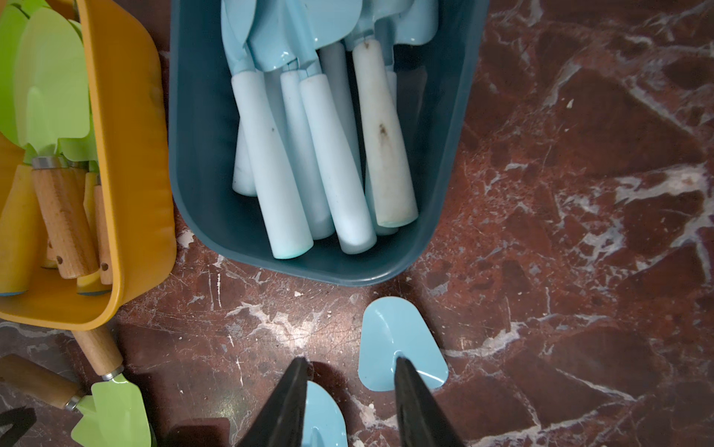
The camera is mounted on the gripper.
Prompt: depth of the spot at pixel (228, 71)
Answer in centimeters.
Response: I'd estimate 18.2cm.

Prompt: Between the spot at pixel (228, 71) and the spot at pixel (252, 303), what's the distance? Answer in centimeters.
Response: ~18.2cm

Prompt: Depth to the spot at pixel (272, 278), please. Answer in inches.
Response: Estimated at 9.1in.

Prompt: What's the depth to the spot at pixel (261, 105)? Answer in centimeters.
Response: Around 14.8cm.

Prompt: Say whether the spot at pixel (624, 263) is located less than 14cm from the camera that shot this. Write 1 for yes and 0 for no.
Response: 0

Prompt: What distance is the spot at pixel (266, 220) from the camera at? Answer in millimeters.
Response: Somewhere near 153mm.

